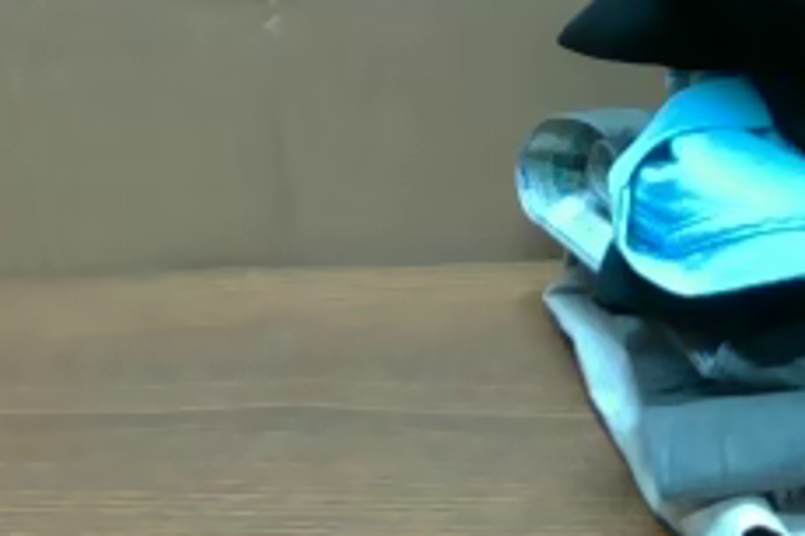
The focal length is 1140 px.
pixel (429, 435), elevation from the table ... 0.0 cm.
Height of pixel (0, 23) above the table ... 14.6 cm.
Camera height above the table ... 25.7 cm.
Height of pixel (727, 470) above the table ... 5.1 cm.
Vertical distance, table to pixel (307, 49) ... 12.2 cm.
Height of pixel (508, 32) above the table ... 12.5 cm.
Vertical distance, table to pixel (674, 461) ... 4.9 cm.
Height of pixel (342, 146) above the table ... 6.9 cm.
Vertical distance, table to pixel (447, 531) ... 0.0 cm.
